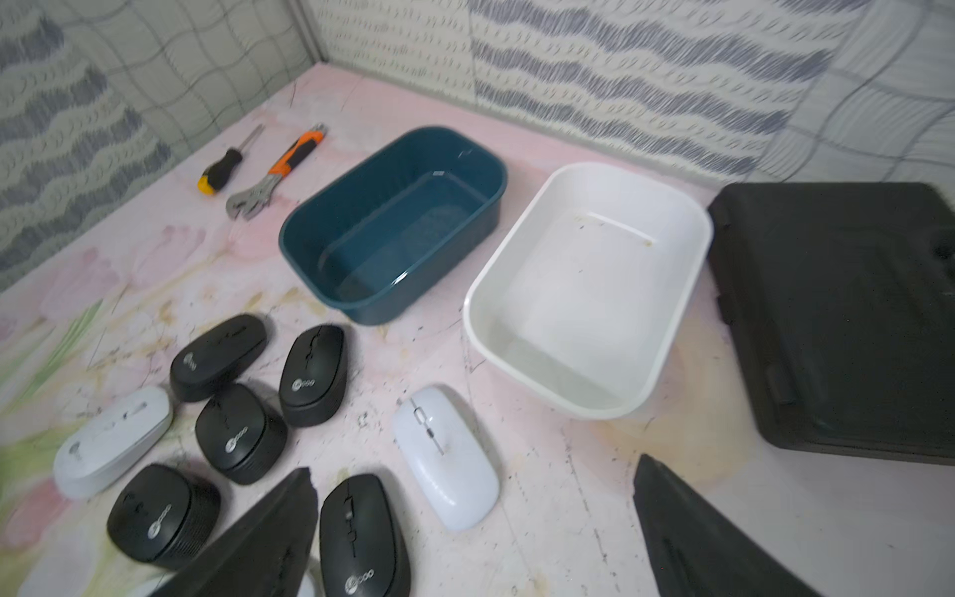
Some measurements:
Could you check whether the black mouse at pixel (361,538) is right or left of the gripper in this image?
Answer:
left
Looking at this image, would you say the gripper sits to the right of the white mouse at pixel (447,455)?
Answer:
yes
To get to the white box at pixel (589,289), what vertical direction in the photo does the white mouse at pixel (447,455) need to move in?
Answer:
up
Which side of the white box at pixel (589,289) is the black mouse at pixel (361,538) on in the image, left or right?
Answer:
left
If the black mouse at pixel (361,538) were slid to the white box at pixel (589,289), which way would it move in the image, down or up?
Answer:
up
